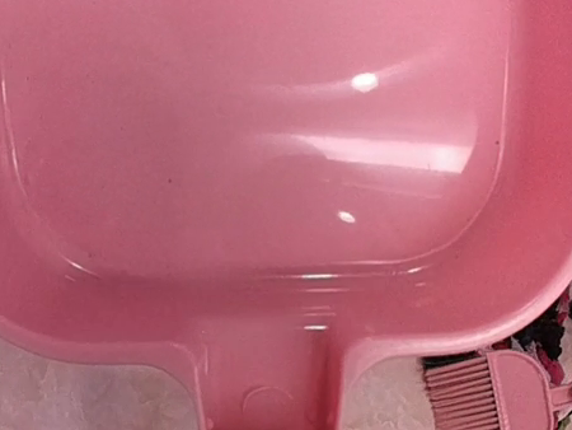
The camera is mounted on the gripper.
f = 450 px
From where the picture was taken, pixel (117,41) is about 3.6 in away.
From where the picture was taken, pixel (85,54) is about 3.6 in away.
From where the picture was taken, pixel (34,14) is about 3.4 in away.
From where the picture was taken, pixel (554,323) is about 17.7 in away.
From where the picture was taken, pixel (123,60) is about 3.6 in away.
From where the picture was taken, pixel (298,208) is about 3.8 in away.
